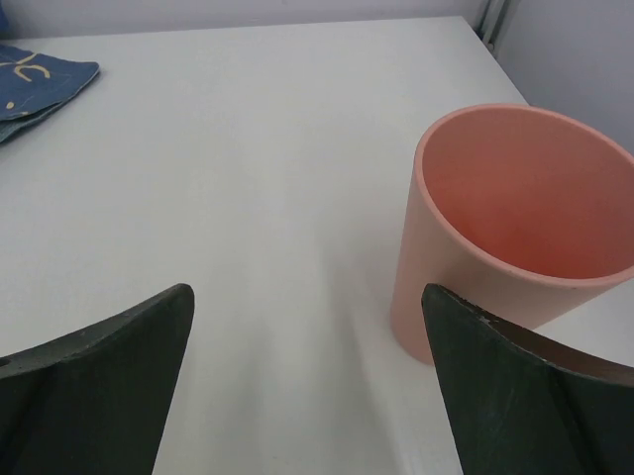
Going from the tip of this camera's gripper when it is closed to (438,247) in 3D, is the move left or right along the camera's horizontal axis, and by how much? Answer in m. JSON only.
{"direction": "right", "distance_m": 0.045}

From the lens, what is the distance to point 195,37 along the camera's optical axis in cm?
43.0

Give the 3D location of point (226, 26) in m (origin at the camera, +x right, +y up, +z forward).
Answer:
(-0.104, 0.246, 0.440)

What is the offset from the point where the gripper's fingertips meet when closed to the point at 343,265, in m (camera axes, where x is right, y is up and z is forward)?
(0.021, 0.003, 0.114)

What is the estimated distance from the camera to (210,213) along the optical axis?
0.939ft

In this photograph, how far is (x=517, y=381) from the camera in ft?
0.274

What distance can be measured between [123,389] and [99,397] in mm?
11

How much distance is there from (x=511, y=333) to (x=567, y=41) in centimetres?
39.1

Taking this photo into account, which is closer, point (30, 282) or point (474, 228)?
point (474, 228)

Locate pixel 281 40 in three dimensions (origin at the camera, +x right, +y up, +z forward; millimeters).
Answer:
(-39, 224, 430)

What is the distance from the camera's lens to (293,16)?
442mm

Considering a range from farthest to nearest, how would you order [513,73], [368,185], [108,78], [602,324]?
[513,73], [108,78], [368,185], [602,324]

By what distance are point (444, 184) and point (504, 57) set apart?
1.207 ft

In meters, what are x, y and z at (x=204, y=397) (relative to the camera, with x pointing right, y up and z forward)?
(-0.061, -0.085, 0.211)

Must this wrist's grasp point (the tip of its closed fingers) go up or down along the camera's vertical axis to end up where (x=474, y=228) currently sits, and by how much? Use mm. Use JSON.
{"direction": "up", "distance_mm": 27}

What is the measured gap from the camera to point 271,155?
32.3 centimetres

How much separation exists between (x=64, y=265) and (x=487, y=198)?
264mm

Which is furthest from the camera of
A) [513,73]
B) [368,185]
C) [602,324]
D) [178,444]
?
[513,73]

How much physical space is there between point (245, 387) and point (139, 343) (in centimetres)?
12.3

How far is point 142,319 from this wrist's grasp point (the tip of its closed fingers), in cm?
6.1

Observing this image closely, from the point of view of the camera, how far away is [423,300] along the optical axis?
155 mm

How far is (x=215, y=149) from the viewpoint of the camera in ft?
1.067

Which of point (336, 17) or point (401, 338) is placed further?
point (336, 17)

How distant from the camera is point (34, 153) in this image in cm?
31.9

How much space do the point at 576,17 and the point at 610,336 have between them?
29.5 centimetres

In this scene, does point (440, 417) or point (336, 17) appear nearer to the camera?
point (440, 417)

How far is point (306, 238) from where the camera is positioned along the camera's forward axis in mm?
275
